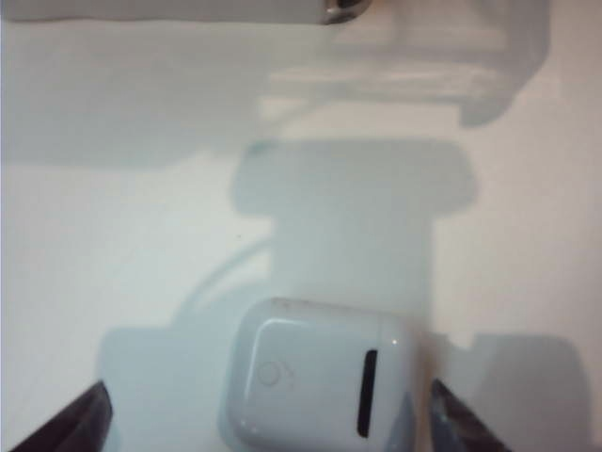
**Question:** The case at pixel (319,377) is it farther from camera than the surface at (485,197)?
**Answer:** Nope

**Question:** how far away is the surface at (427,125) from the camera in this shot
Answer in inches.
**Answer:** 5.8 inches

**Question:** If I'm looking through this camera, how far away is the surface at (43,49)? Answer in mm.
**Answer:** 173 millimeters

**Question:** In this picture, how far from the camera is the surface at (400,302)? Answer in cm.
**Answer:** 13.6 centimeters

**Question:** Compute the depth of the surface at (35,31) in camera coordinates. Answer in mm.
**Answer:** 176 millimeters

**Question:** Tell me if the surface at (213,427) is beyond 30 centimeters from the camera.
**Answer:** Nope

